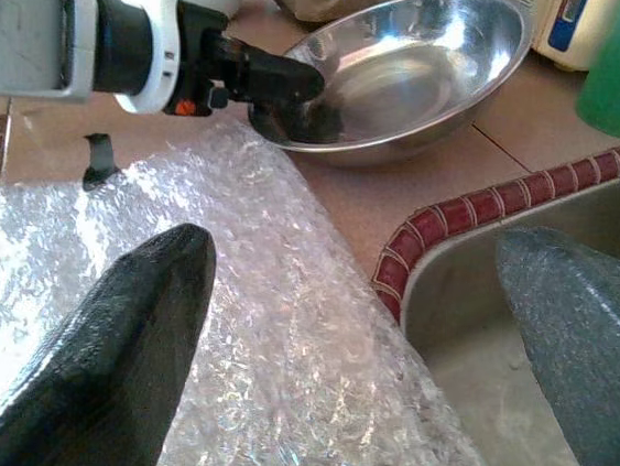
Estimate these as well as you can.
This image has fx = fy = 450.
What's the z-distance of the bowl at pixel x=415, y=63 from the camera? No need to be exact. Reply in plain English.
About 29 cm.

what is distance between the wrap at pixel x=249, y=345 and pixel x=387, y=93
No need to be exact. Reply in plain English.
20 cm or so.

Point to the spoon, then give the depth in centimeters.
This photo doesn't show any spoon.

